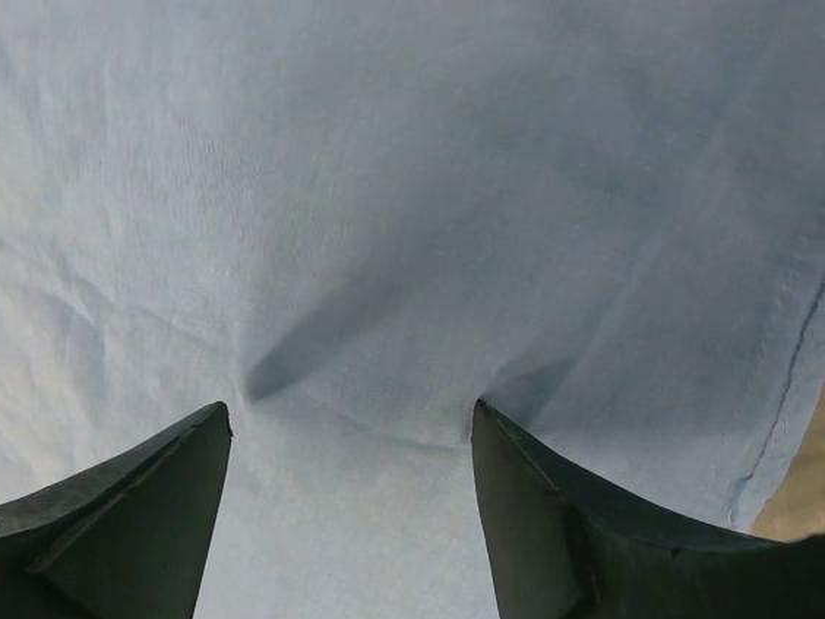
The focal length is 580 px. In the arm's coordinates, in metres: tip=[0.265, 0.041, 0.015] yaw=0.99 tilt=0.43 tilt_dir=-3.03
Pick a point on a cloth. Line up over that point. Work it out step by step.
Cloth: at (329, 192)
Spot straight below the gripper: (359, 398)
Offset right in the image: about -0.007 m
Offset up in the image: about 0.056 m
Image right, in the arm's axes = (cos(yaw), sin(yaw)) = (cos(0.99), sin(0.99)) = (0.549, 0.836)
Image up, in the arm's axes = (-sin(yaw), cos(yaw)) = (-0.836, 0.549)
Move = offset right * image right + offset up * image up = -0.007 * (0.549, 0.836) + 0.056 * (-0.836, 0.549) = (-0.051, 0.025) m
Goal = tip + move = (0.265, 0.041) + (-0.051, 0.025) = (0.214, 0.066) m
Length of the move = sqrt((-0.051)^2 + 0.025^2) = 0.057 m
Lined up before moving (within 0.02 m)? 0.057 >= 0.02, so no
